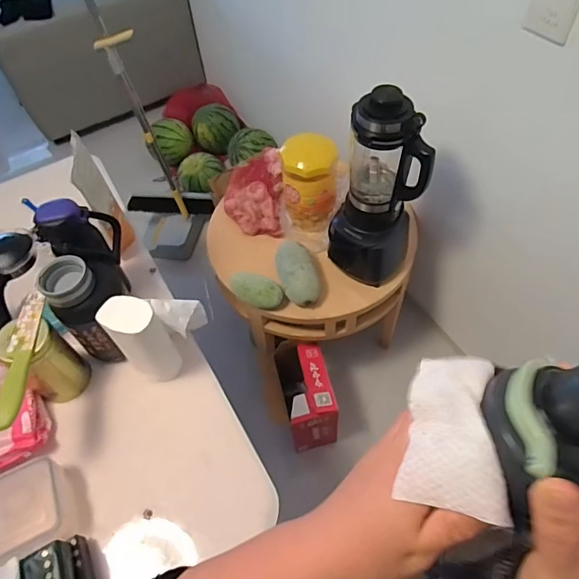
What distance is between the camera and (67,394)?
770 millimetres

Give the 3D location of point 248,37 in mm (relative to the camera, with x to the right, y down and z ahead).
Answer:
(-219, -1337, 2395)

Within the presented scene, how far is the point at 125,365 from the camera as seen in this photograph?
0.788 metres

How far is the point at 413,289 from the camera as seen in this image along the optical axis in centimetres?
151.9

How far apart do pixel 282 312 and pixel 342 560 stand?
35.69 inches

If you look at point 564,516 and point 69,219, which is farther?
point 69,219

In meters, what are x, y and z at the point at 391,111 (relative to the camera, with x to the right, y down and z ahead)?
(0.191, -0.333, 0.842)

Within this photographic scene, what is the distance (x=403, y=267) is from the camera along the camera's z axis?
1211 mm

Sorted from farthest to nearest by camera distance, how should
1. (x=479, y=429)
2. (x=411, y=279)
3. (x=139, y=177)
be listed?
(x=139, y=177) → (x=411, y=279) → (x=479, y=429)

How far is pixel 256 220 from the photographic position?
1.274 meters

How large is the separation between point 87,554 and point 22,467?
0.158 m

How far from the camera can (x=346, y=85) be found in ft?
7.891

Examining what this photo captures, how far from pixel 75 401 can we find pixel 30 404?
0.210 feet

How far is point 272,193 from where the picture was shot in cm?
133.8

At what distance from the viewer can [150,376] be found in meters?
0.777

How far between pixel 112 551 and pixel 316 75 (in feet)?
7.858

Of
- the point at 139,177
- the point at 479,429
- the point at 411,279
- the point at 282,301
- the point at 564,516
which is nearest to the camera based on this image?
the point at 564,516

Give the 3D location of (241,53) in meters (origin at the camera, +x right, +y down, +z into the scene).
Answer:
(-0.256, -1.277, 2.438)

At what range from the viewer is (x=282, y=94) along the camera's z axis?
8.350ft

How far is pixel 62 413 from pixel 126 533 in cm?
22.4

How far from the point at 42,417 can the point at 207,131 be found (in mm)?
1644

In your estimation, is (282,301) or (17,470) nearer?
(17,470)

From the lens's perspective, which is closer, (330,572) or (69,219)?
(330,572)
